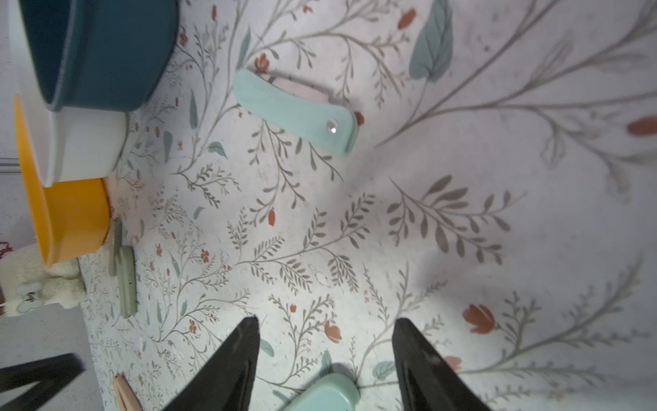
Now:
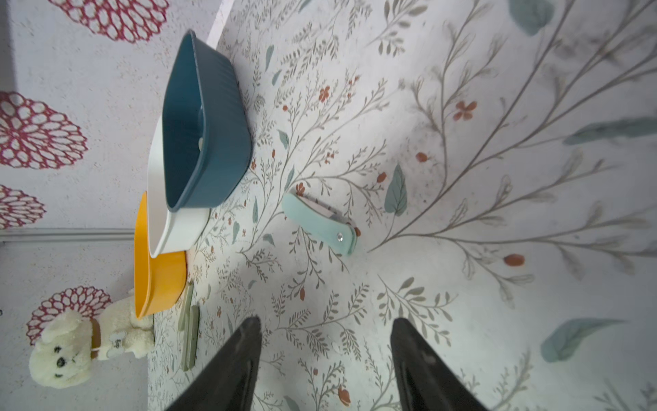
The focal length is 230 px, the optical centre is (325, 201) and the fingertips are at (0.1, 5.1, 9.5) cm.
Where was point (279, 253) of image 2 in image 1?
[234, 167]
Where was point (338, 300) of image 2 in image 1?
[326, 220]
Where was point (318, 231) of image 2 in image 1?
[294, 124]
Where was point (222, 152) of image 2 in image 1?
[118, 6]
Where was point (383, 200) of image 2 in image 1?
[407, 59]
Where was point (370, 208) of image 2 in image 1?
[382, 77]
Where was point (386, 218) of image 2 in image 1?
[411, 89]
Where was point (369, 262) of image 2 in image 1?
[376, 162]
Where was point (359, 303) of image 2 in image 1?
[358, 221]
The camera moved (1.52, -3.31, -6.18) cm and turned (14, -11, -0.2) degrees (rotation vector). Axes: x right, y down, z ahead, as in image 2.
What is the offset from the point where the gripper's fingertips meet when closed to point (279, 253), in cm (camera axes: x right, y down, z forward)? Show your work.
Same point in image 1: (234, 167)
Lens distortion: small, but non-square pixels can throw off triangulation
Estimated depth ≈ 25.4 cm
Right of the camera ≈ -5.1 cm
Down from the camera ≈ 5.4 cm
Offset = (right, down, depth) − fingertips = (-5.1, 5.4, 25.4) − (0.1, 5.1, 9.5) = (-5.2, 0.3, 15.9) cm
If I closed now, would that point be between the fingertips? no
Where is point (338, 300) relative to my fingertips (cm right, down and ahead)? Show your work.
Same point in image 1: (326, 220)
Lens distortion: small
With the camera's turn undone = (326, 220) rotated by (-14, 11, 0.2) degrees = (372, 280)
Shift in x = 372 − 338 = 34 px
Pixels from centre = 372 − 325 = 47 px
Depth = (focal length × move right − pixels from centre × move ahead) ÷ shift = (230 × 1.52 − 47 × (-6.18)) ÷ 34 = (349.6 − (-290.46)) ÷ 34 = 640.06 ÷ 34 = 18.8 cm
Right of the camera ≈ 1.1 cm
Down from the camera ≈ 7.6 cm
Offset = (right, down, depth) − fingertips = (1.1, 7.6, 18.8) − (0.1, 5.1, 9.5) = (1.0, 2.5, 9.3) cm
If I closed now, would that point be between the fingertips? no
